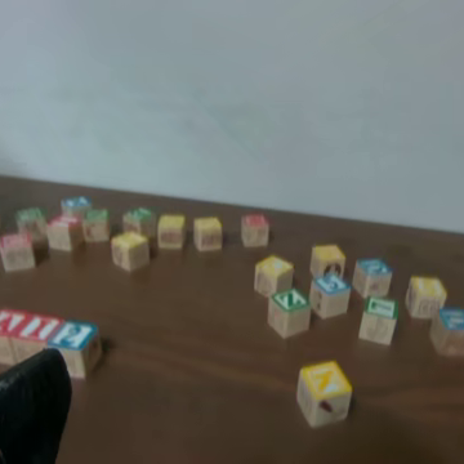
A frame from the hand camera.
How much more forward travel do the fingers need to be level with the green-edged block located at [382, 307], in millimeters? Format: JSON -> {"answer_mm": 255}
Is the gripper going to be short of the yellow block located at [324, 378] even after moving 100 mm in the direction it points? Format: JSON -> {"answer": true}
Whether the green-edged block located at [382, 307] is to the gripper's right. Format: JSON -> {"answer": true}
